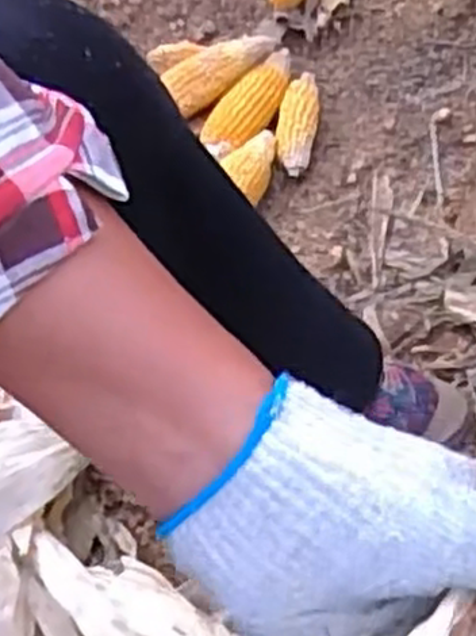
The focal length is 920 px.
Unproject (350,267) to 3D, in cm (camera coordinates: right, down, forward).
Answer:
(10.2, -4.7, 82.4)

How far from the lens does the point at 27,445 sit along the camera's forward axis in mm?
709

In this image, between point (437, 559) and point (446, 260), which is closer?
point (437, 559)

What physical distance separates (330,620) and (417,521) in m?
0.04

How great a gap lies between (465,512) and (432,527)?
0.01 metres

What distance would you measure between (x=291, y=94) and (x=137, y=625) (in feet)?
1.70

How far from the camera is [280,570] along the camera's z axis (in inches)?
10.96

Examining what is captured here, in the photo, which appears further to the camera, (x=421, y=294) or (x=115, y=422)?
(x=421, y=294)

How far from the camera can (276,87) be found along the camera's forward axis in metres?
0.91

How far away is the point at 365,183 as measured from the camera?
2.856ft

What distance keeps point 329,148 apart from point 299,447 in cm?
65.6

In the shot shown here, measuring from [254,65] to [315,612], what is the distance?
705mm

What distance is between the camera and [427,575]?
10.76 inches

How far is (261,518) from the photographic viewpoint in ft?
0.91

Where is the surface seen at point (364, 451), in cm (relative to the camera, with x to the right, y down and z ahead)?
(3.8, 3.9, 27.8)

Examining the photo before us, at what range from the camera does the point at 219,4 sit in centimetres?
98.9

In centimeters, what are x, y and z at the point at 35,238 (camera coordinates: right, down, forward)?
(-6.1, -2.4, 28.0)

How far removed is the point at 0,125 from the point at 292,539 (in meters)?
0.15

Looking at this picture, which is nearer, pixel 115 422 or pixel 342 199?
pixel 115 422

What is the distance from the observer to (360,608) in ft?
0.94

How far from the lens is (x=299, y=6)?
980mm
